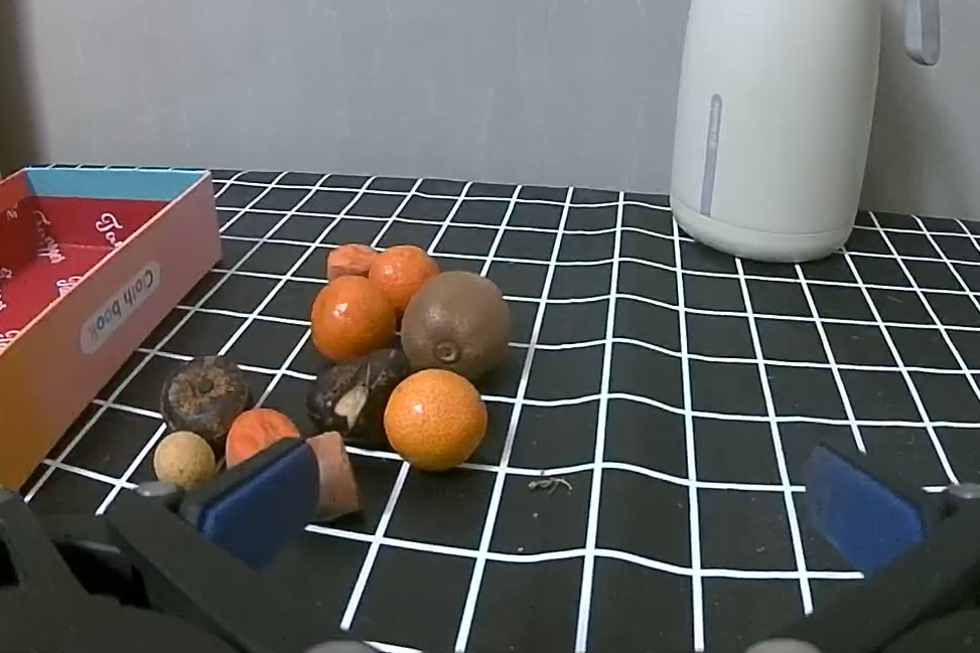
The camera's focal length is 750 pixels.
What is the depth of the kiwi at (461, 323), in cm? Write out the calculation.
Physical size ≈ 4.9 cm
Opposite edges: (404, 313), (510, 333)
Size in pixels = sqrt((510 - 404)^2 + (333 - 313)^2) = 108 px
Distance = focal length * physical size / size in pixels = 750 * 4.9 / 108 = 34.0 cm
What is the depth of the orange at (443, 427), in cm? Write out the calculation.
Physical size ≈ 3.9 cm
Opposite edges: (400, 384), (471, 455)
Size in pixels = sqrt((471 - 400)^2 + (455 - 384)^2) = 100 px
Distance = focal length * physical size / size in pixels = 750 * 3.9 / 100 = 29.2 cm
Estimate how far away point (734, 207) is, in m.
0.461
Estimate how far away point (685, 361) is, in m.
0.372
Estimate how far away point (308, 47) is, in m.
0.592
